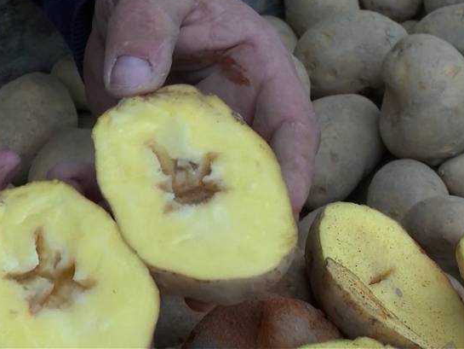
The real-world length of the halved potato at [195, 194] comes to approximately 4.1in.
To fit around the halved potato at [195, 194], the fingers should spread 2.9in.
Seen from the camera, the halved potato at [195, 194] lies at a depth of 26.0in.
